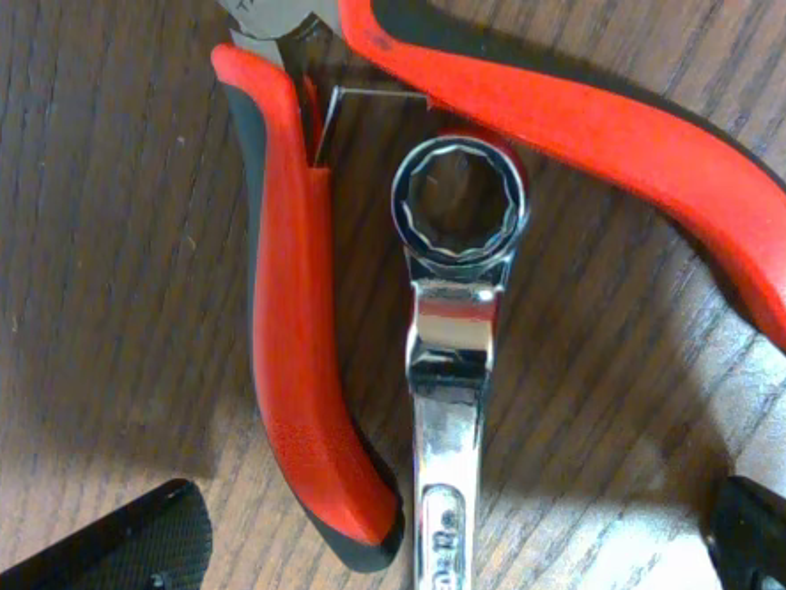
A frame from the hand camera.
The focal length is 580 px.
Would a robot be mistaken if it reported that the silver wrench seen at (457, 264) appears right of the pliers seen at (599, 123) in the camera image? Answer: yes
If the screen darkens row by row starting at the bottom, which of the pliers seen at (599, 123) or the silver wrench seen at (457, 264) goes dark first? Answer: the silver wrench
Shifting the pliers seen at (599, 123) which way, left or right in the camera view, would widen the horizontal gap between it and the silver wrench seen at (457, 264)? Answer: right
